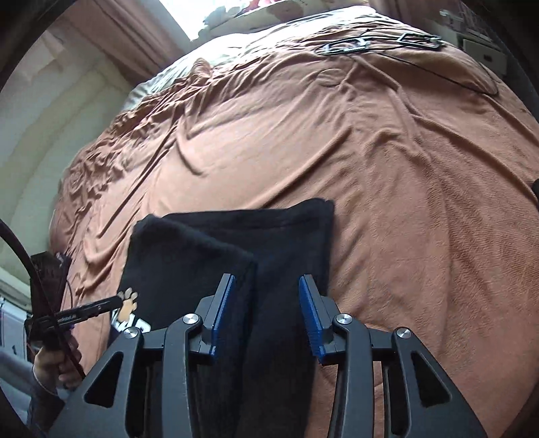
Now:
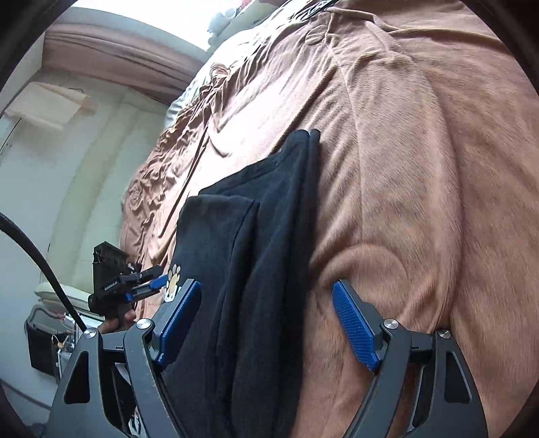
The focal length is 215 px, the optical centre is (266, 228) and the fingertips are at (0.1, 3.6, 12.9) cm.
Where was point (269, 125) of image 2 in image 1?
[261, 162]
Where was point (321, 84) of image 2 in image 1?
[334, 144]
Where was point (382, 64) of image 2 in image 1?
[401, 150]
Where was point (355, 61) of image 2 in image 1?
[374, 133]
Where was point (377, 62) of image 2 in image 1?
[397, 146]
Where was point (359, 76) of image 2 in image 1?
[377, 154]
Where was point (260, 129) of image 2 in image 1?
[248, 161]
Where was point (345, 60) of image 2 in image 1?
[362, 125]
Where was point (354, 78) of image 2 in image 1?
[371, 153]
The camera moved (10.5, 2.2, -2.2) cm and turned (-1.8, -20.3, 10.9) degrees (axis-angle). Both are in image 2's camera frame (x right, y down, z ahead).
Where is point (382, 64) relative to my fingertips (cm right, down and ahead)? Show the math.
Match in image 1: (401, 150)
Lens distortion: too large to triangulate
Estimated depth ≈ 13.5 cm
Right of the camera ≈ 11.0 cm
Down from the camera ≈ -15.6 cm
From the fingertips = (right, down, depth) - fingertips = (11.0, -15.6, 13.5) - (0.1, 3.6, 12.9) = (10.9, -19.2, 0.6) cm
If I closed now, would that point be between the fingertips? no
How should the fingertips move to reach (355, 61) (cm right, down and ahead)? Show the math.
Match in image 1: (374, 133)
Lens distortion: too large to triangulate
Estimated depth ≈ 17.0 cm
Right of the camera ≈ 10.0 cm
Down from the camera ≈ -18.7 cm
From the fingertips = (right, down, depth) - fingertips = (10.0, -18.7, 17.0) - (0.1, 3.6, 12.9) = (9.9, -22.3, 4.1) cm
If I closed now, would that point be between the fingertips? no
